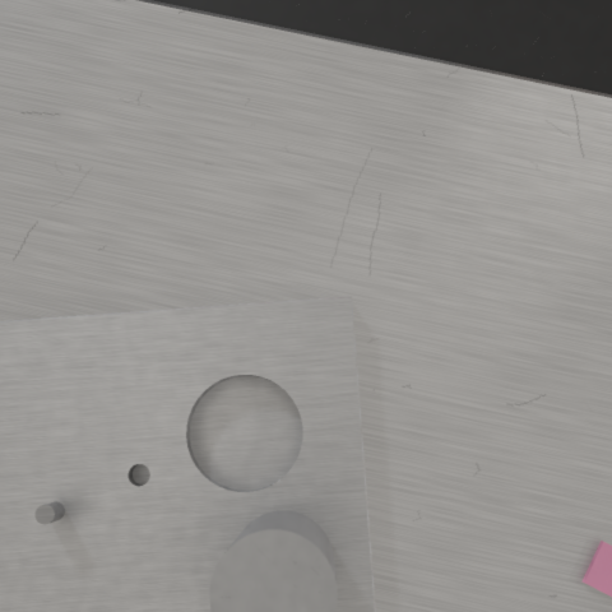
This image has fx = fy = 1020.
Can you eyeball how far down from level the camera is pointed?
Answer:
83 deg.
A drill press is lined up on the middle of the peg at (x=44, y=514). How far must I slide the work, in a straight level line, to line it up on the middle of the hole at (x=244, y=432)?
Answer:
3 inches.
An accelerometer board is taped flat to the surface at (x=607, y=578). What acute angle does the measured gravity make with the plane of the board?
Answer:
90 deg.
